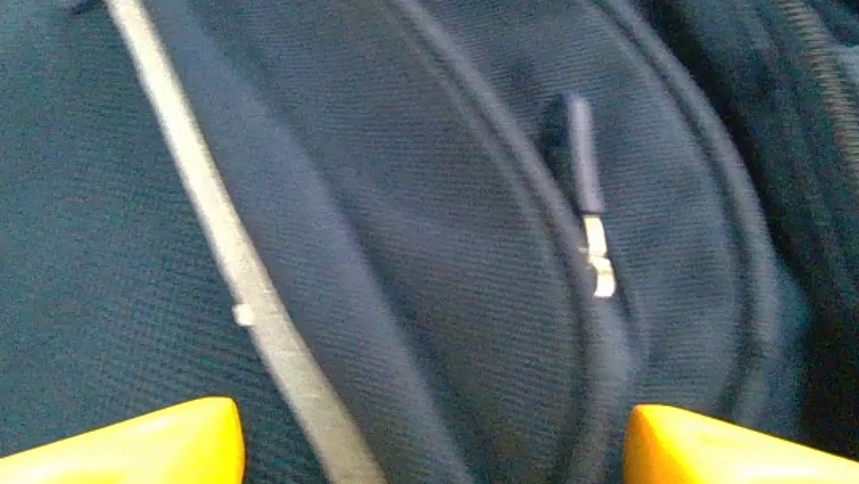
[INFO] gripper move toward the backpack seen at <450, 142>: 0 cm to the right, 4 cm up, 3 cm forward
